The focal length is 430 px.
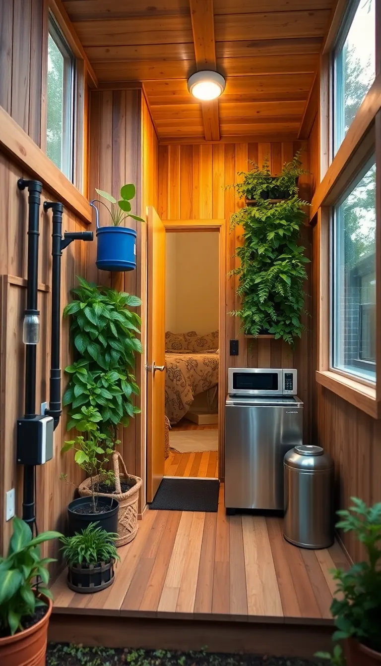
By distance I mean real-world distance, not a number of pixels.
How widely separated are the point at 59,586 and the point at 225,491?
115 centimetres

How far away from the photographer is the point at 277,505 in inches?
108

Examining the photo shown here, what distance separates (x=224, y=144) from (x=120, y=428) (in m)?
2.41

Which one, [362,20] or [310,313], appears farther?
[310,313]

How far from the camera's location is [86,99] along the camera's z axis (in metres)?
2.75

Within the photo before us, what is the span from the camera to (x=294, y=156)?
3.20m

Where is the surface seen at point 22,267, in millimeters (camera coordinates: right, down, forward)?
(-721, -279, 1826)

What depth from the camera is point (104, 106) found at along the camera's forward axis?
2.83 metres

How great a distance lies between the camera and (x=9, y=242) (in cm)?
172

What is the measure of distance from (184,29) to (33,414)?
2.15 meters

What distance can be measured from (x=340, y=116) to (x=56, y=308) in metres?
2.01

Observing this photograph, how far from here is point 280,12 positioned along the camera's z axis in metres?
2.22

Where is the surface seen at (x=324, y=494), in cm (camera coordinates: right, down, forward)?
(74, 90, 237)

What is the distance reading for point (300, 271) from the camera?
305 centimetres

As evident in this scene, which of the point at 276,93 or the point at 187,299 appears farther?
the point at 187,299

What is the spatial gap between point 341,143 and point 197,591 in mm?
2399

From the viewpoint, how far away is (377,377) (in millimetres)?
1654

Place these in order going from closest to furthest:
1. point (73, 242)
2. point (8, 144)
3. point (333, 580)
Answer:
point (8, 144) < point (333, 580) < point (73, 242)

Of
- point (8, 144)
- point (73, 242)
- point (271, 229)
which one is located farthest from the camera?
point (271, 229)

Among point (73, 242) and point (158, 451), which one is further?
point (158, 451)

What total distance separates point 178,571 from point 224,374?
1.64 meters

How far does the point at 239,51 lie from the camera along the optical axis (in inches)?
97.7

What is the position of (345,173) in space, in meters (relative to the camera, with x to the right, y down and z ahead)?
(0.81, -0.83, 2.22)
